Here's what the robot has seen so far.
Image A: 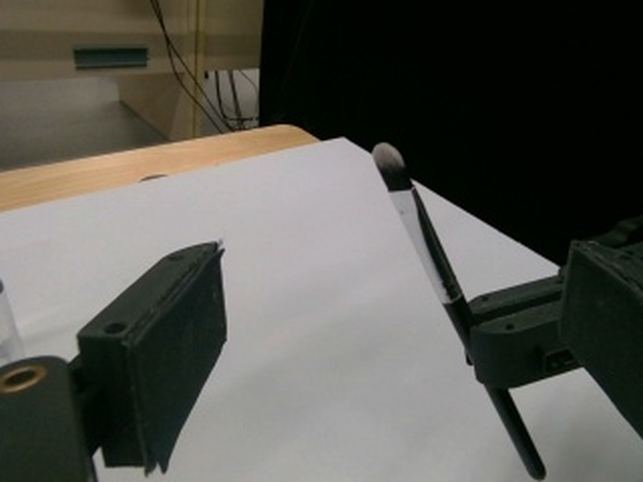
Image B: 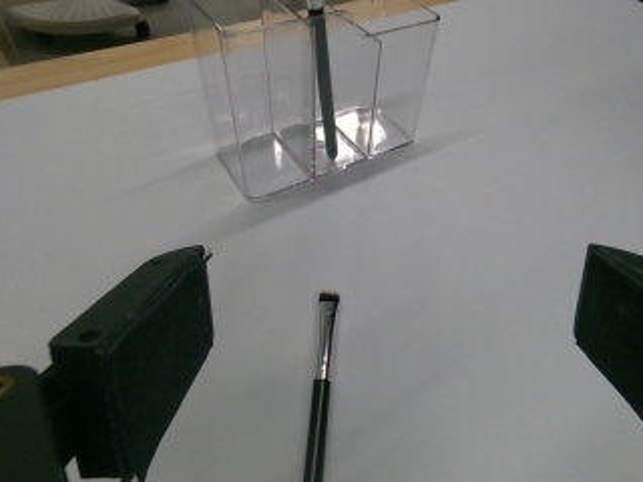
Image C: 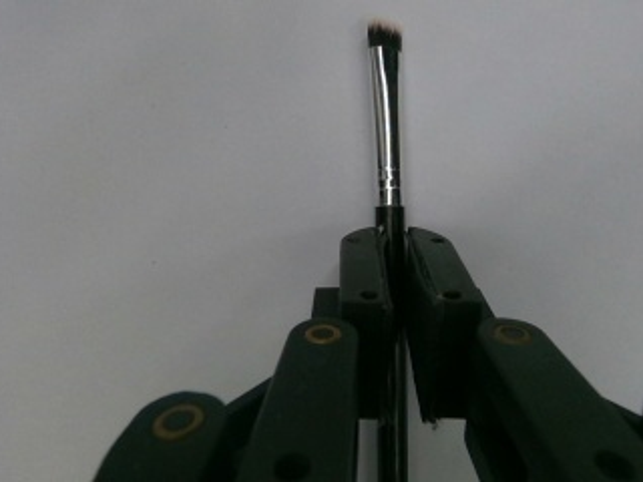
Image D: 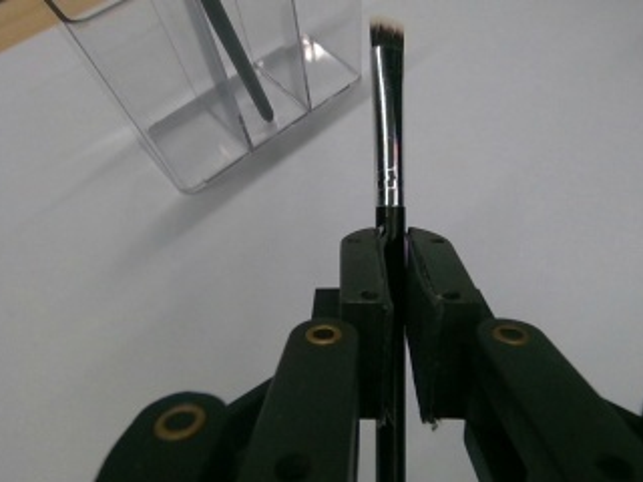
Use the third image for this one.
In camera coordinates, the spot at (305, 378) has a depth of 62 millimeters.
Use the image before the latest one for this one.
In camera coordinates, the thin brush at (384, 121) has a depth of 111 millimeters.
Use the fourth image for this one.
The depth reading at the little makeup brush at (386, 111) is 91 millimeters.
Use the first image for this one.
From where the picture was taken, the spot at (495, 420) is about 277 millimeters away.
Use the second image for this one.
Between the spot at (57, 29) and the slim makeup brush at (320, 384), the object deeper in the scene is the spot at (57, 29).
